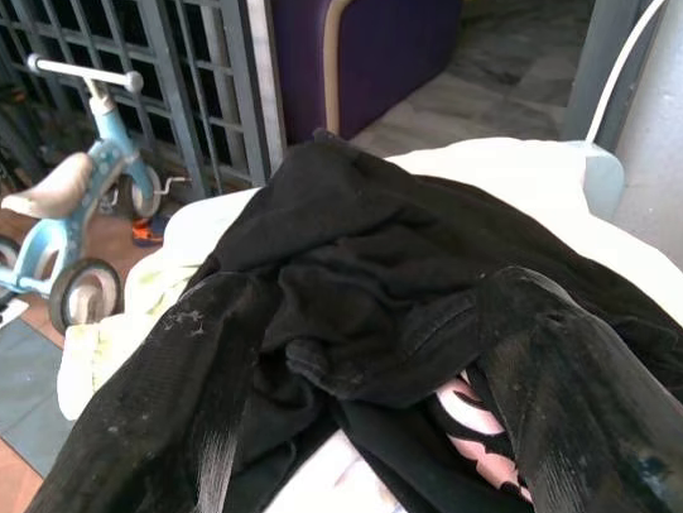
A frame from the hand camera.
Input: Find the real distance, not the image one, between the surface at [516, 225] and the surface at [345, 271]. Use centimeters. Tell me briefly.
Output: ~10.0 centimetres
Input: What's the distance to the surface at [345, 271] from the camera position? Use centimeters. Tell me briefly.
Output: 19.6 centimetres or so.
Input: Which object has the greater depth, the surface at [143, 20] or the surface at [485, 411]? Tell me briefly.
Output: The surface at [143, 20] is the more distant one.
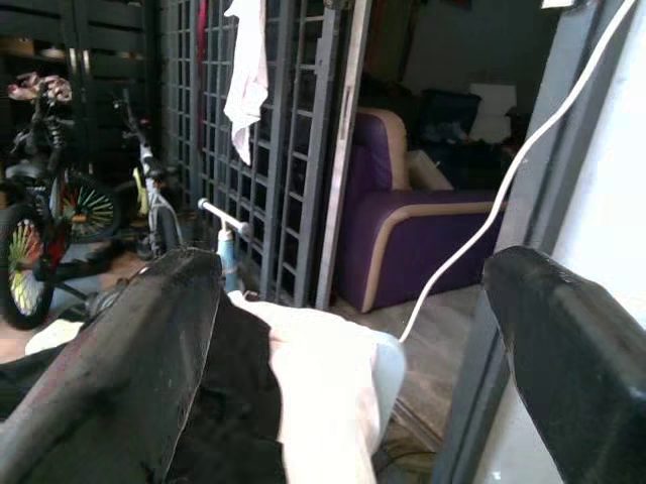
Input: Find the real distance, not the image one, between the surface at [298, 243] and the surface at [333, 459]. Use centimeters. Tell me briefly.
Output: ~94.3 centimetres
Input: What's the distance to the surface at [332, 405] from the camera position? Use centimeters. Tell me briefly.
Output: 42.9 centimetres or so.
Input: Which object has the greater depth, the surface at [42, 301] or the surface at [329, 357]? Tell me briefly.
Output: The surface at [42, 301] is the more distant one.
